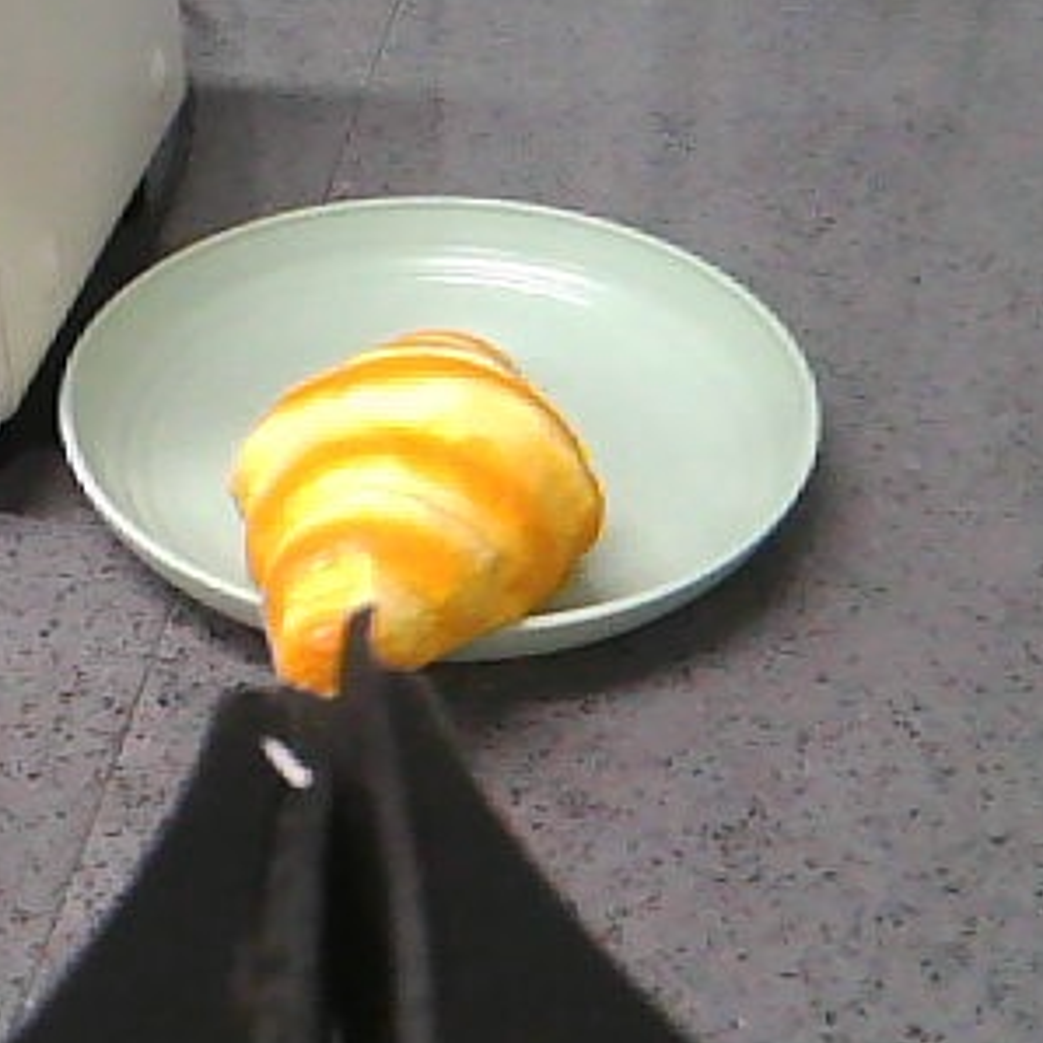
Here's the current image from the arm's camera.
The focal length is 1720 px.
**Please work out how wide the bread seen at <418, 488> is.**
approx. 75 millimeters

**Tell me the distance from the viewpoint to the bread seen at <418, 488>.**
approx. 356 millimeters

